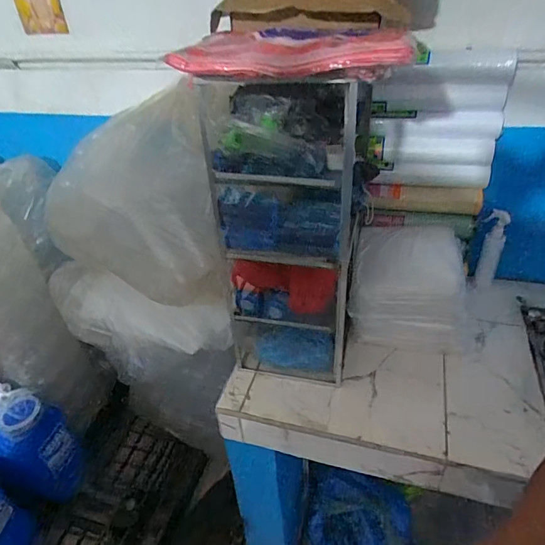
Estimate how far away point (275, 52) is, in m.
0.561
